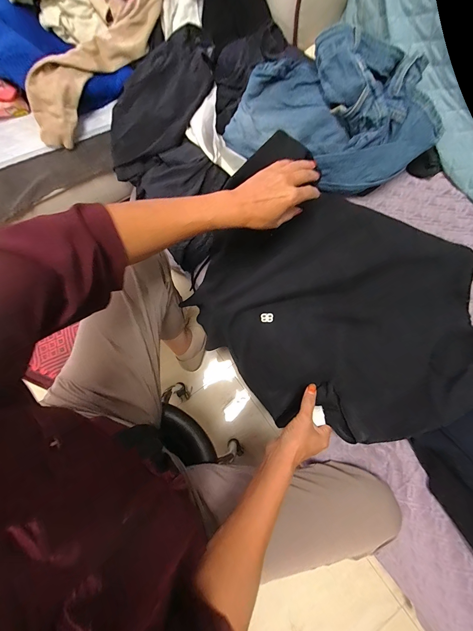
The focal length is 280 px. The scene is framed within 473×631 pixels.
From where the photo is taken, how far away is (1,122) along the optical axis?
2.116ft

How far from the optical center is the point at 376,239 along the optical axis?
0.502 meters

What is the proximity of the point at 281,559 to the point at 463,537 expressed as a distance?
12.14 inches

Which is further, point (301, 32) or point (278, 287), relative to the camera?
point (301, 32)

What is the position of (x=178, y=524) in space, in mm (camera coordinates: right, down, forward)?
(-67, 242, 325)

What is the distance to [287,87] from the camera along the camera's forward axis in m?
0.516

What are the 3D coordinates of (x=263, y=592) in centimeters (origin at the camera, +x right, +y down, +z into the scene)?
(7.3, 75.3, 76.3)

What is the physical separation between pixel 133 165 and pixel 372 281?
1.870 ft

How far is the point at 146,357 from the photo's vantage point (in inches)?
20.37

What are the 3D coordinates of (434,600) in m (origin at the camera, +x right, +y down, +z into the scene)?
(0.339, 0.487, 0.478)

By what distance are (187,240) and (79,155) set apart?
0.342 metres

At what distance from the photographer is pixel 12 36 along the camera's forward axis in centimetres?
55.9

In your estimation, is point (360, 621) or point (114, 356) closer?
point (114, 356)

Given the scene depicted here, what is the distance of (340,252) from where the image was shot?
20.24 inches

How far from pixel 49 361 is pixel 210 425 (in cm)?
50.1

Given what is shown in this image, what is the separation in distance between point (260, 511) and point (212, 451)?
10.99 inches

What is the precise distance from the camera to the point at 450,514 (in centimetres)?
48.1

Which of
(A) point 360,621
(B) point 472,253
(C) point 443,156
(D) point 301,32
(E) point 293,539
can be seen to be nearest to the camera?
(E) point 293,539

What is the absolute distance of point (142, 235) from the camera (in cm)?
34.5

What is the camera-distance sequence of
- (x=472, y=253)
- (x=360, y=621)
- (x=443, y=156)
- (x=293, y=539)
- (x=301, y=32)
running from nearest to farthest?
1. (x=293, y=539)
2. (x=472, y=253)
3. (x=443, y=156)
4. (x=301, y=32)
5. (x=360, y=621)

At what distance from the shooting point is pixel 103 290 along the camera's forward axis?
351 mm

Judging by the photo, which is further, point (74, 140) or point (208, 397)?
point (208, 397)

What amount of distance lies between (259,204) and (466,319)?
1.404 feet
